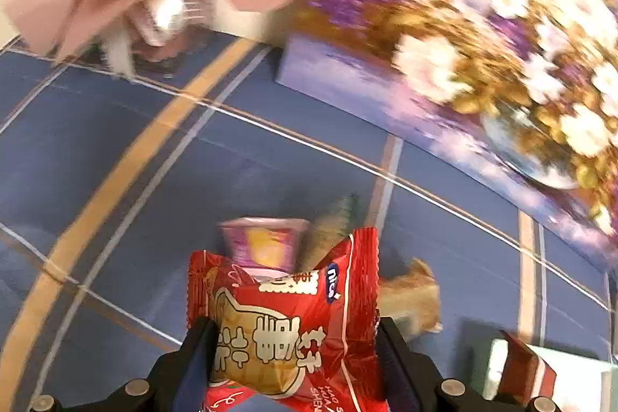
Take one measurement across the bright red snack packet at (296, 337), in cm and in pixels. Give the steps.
Real size ≈ 4.9 cm
Endpoints: (218, 342), (375, 332)
Size in the image = √((375 - 218)² + (342 - 332)²) = 157 px
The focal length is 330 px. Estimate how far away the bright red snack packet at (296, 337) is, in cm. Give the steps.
Depth = focal length × real size / size in the image = 330 × 4.9 / 157 = 10.3 cm
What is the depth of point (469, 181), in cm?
36.5
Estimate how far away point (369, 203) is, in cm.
31.6
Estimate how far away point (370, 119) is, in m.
0.36
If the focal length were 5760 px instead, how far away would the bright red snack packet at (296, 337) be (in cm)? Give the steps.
Depth = focal length × real size / size in the image = 5760 × 4.9 / 157 = 179.8 cm
